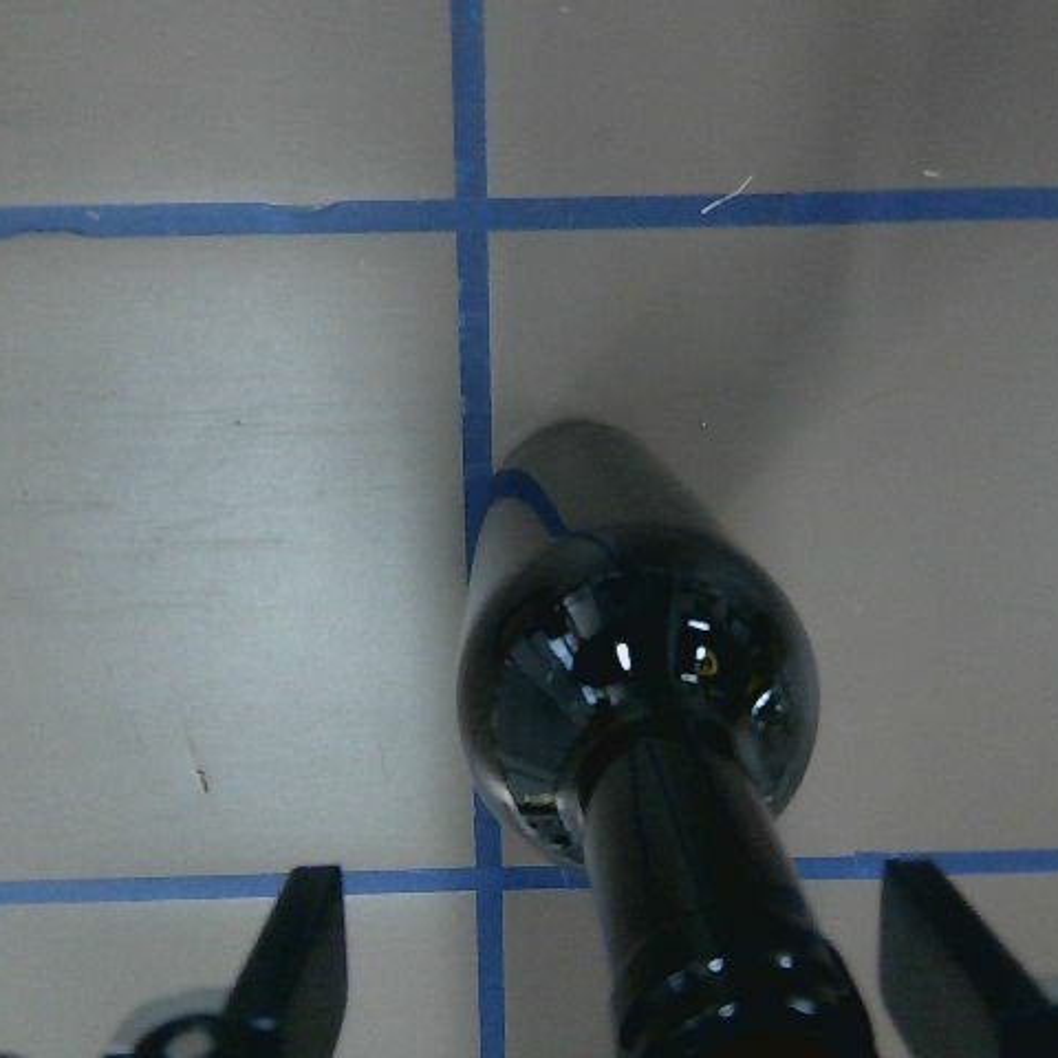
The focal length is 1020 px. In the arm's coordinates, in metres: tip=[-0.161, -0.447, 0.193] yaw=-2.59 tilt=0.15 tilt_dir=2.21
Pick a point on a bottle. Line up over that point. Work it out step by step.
Bottle: pixel (638, 673)
Where the gripper would land: (599, 845)
Error right in the image ≈ 0.007 m
Error up in the image ≈ 0.027 m
Image right, in the arm's axes = (cos(yaw), sin(yaw)) = (cos(-2.59), sin(-2.59)) = (-0.852, -0.524)
Image up, in the arm's axes = (-sin(yaw), cos(yaw)) = (0.524, -0.852)
Move = error right · image right + error up · image up = 0.007 · (-0.852, -0.524) + 0.027 · (0.524, -0.852) = (0.008, -0.027) m
New position = tip + move = (-0.161, -0.447) + (0.008, -0.027) = (-0.153, -0.474) m
Distance to move = √(0.008² + (-0.027)²) = 0.028 m
Lined up before the move (within 0.02 m)? 0.028 ≥ 0.02, so no
